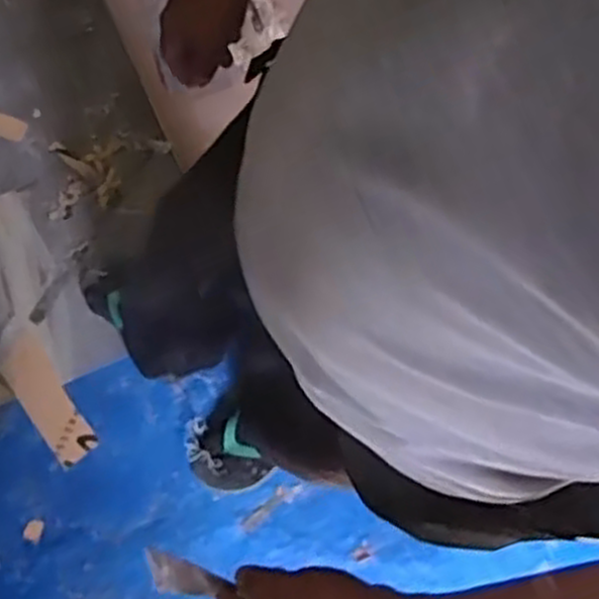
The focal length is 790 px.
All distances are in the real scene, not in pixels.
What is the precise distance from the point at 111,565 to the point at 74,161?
0.683 m

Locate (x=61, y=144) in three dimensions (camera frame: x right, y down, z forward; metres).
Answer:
(-0.448, -0.291, 1.430)

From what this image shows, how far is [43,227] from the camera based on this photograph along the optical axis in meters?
1.404

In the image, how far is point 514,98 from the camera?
0.243 meters

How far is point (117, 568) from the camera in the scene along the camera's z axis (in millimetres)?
1305

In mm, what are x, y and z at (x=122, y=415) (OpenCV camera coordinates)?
(-299, 185, 1356)

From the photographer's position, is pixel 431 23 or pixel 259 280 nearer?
pixel 431 23

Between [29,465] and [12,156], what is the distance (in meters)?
0.540

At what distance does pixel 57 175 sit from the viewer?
1.413 metres

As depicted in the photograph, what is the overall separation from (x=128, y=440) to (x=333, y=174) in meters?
1.094

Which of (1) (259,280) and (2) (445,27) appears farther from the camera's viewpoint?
(1) (259,280)

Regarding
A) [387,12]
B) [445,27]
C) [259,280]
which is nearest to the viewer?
[445,27]

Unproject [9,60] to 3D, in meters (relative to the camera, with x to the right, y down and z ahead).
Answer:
(-0.568, -0.467, 1.457)

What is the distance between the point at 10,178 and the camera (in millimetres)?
1398

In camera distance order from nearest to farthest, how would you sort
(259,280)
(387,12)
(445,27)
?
(445,27) < (387,12) < (259,280)

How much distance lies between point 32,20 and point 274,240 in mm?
1303

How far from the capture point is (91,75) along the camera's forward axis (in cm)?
148.0

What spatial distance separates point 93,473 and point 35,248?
1.300 feet

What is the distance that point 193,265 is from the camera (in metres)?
1.037

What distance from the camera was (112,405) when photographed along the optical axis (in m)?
1.355

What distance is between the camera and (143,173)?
4.683ft

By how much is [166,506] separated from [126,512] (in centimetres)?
6.3
